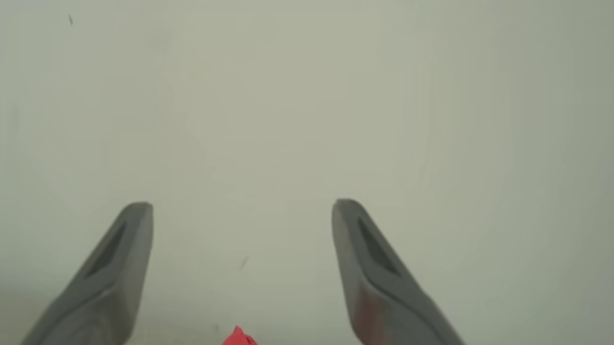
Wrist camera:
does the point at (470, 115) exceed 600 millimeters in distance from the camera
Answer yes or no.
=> no
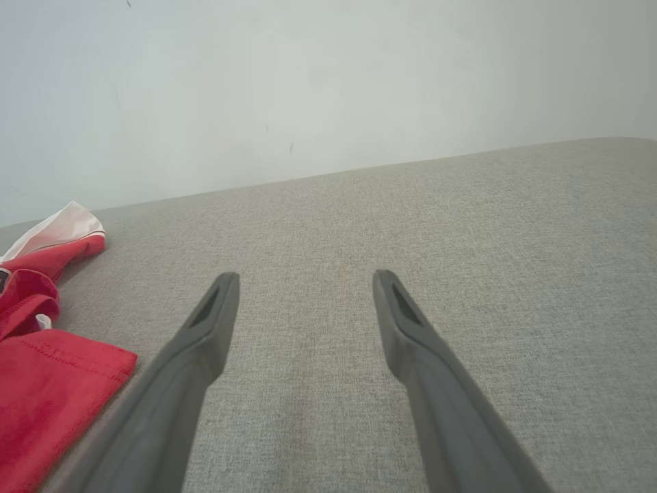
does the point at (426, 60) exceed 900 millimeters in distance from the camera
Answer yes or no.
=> no
